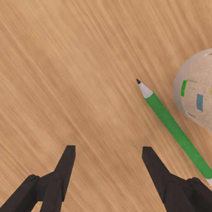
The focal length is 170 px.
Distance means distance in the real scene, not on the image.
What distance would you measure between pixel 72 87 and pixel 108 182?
0.332 feet

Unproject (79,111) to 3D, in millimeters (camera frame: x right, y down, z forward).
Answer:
(-24, 5, 147)

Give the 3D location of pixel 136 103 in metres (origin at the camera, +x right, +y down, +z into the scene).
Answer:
(0.027, -0.002, 0.147)

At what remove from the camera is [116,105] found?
0.15 metres

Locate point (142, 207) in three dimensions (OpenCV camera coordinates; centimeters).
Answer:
(3.8, 10.7, 17.7)

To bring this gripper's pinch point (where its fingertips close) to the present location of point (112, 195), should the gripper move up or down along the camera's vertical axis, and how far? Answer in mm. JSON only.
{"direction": "down", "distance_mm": 50}

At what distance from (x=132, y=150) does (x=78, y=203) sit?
0.08 m

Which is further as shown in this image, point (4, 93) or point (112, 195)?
point (112, 195)

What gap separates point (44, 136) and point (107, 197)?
0.298 feet

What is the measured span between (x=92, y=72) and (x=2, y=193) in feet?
0.51

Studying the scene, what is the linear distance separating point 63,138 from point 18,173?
0.195ft

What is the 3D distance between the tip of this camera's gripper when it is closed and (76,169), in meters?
0.04

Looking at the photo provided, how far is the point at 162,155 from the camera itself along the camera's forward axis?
6.34 inches

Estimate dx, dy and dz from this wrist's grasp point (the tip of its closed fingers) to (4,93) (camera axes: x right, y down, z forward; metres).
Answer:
(-0.091, -0.052, -0.011)

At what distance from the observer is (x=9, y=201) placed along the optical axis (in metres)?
0.08

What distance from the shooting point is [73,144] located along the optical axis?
0.508ft

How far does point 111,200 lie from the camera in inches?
6.81

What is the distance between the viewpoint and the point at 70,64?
0.445 feet

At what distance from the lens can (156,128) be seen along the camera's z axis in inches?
6.04

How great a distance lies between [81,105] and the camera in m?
0.14

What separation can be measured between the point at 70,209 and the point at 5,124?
11.2 cm

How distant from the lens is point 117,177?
166 millimetres
